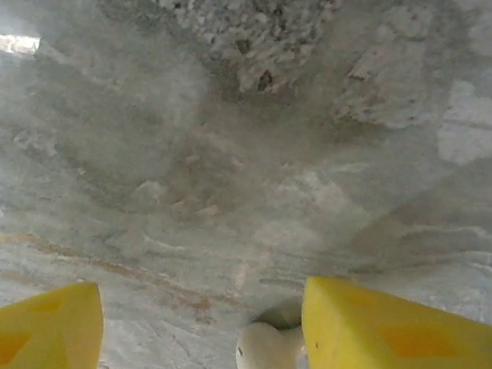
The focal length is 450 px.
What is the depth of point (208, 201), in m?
0.084
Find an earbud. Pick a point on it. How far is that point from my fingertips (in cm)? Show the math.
Where the fingertips would meet: pixel (202, 301), depth ≈ 9.3 cm
Earbud: pixel (268, 351), depth ≈ 10.2 cm
Ahead = object depth - fingertip depth = 10.2 - 9.3 = 0.9 cm
Right of the fingertips ≈ 1.5 cm
Down from the fingertips ≈ 1.5 cm
Straight-line distance = √(ahead² + right² + down²) = √(0.9² + 1.5² + 1.5²) = 2.3 cm
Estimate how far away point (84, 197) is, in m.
0.086
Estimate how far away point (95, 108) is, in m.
0.073
